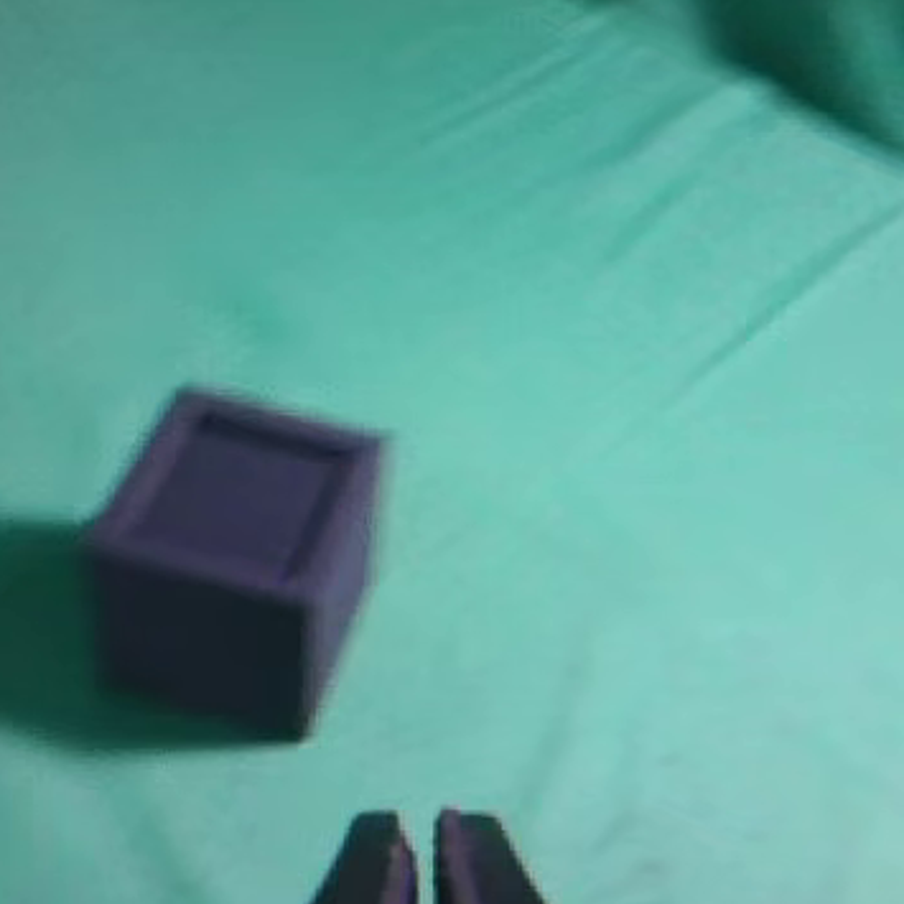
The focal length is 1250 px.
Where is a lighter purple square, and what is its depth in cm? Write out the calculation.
Location: (263, 492)
Edge pixels: (174, 706), (279, 411)
Span in the image = √((279 − 174)² + (706 − 411)²) = 313 px
Real span ≈ 11.1 cm
Depth = focal length × real span / span in the image = 1250 × 11.1 / 313 = 44.3 cm
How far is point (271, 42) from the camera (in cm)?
78.3
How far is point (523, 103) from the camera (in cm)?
75.4
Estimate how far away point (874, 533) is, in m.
0.537
